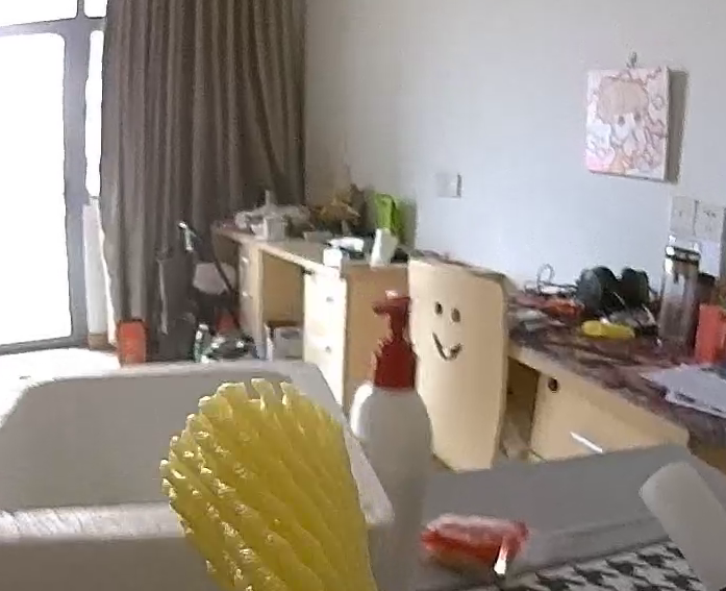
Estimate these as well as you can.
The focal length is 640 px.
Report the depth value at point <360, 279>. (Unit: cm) 188.6 cm
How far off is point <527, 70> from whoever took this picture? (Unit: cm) 192.9 cm
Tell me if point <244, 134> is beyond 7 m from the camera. nope
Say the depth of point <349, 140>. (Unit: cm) 320.7 cm
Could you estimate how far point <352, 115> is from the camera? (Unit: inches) 125.1 in
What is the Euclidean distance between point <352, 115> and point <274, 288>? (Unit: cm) 107.2 cm
